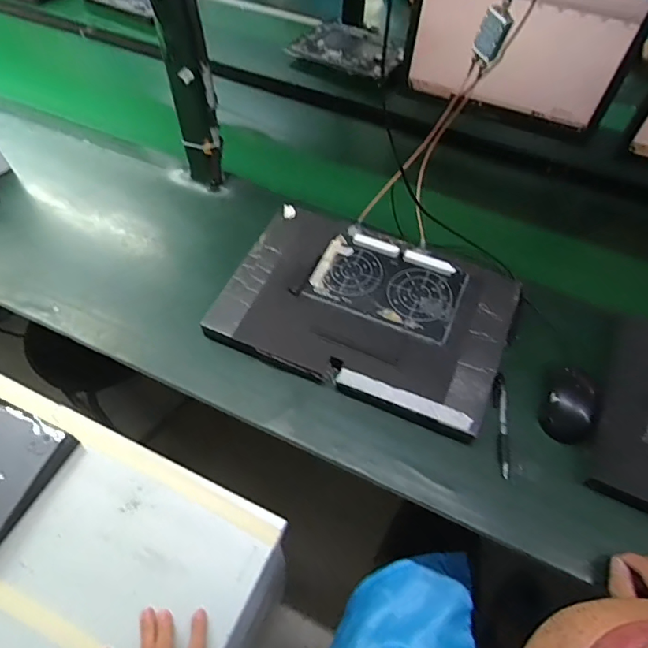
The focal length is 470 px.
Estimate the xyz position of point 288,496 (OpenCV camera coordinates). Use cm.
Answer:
(-8.9, 42.7, 116.9)

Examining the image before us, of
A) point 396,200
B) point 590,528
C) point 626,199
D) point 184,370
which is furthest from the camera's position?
point 626,199

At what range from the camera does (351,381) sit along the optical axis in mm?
603

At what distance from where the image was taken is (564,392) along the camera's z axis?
0.598 metres

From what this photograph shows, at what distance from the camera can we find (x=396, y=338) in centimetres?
63.0

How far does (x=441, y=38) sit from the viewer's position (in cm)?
82.3

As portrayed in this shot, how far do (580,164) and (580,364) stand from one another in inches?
16.36

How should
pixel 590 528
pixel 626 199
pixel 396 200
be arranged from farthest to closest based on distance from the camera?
pixel 626 199, pixel 396 200, pixel 590 528

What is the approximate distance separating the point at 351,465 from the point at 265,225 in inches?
15.65

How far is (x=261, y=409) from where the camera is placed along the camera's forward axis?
0.609m

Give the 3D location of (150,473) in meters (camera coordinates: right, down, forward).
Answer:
(-0.247, 0.213, 0.672)

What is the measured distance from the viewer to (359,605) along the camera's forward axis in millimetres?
644

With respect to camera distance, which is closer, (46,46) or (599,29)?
(599,29)

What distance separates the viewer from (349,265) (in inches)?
27.49

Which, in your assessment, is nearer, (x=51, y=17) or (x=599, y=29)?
(x=599, y=29)

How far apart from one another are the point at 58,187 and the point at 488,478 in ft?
2.744

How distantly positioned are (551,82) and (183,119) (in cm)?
73.7

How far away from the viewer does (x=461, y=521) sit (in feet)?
1.733

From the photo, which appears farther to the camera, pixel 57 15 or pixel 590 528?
pixel 57 15

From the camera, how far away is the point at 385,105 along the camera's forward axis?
1.059 m

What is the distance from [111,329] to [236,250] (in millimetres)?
218

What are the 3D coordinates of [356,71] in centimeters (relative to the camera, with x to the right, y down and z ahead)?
(7.4, -56.9, 106.2)

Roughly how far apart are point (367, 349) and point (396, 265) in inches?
5.95
